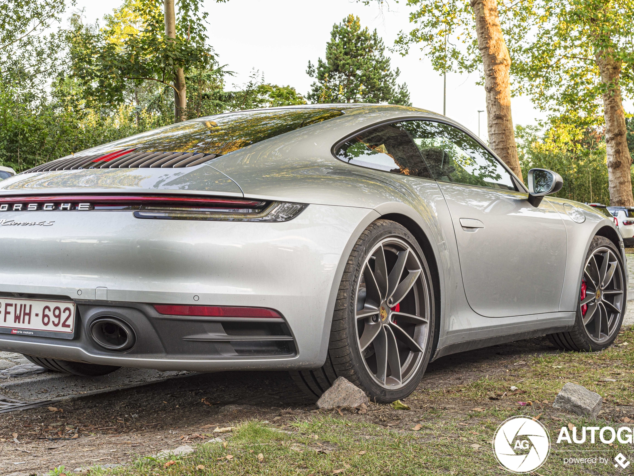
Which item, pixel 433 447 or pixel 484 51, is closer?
pixel 433 447

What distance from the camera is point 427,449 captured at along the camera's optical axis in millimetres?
2323

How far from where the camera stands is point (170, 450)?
2295mm

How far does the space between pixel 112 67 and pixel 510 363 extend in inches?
318

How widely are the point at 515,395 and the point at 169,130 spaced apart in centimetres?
225

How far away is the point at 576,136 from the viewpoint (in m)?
28.5

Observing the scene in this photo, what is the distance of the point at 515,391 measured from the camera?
3.31 metres

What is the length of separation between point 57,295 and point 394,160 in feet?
5.92

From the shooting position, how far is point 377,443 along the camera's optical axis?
237 cm

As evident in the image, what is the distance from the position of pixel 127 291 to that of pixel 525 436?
1545mm

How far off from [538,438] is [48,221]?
2060mm

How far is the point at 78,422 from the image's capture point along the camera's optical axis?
312 centimetres

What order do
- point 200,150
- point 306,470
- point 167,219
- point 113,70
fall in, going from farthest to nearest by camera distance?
point 113,70 > point 200,150 > point 167,219 > point 306,470

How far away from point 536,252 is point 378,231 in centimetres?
154

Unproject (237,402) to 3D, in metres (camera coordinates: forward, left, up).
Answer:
(3.37, 0.40, -0.83)

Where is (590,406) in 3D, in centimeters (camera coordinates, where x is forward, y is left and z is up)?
(273, -109, -67)

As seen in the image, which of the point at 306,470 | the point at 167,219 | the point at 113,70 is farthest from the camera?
the point at 113,70

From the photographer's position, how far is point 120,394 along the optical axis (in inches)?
142

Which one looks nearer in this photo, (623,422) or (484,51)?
(623,422)

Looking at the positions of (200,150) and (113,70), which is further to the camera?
(113,70)

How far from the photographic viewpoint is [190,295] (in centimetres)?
246

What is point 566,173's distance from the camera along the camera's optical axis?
40.7 metres

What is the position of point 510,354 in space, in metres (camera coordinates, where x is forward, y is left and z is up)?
(4.65, -1.32, -0.80)
